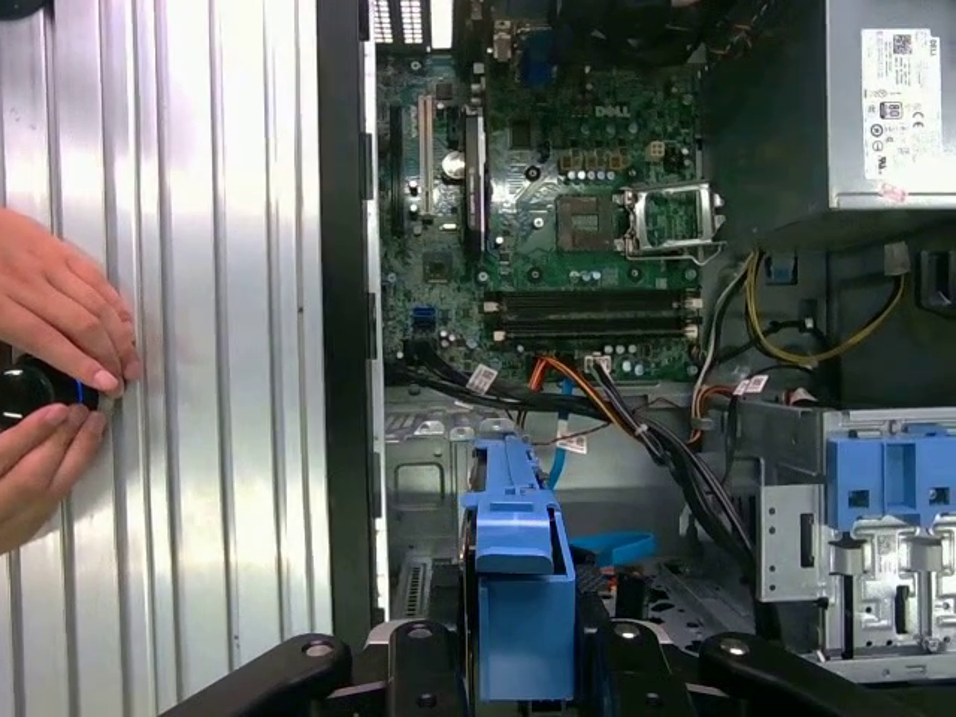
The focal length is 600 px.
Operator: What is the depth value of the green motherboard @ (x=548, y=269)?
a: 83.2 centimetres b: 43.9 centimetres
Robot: b: 43.9 centimetres
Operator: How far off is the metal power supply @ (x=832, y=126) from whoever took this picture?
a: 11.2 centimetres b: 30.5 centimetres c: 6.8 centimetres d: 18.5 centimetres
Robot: b: 30.5 centimetres
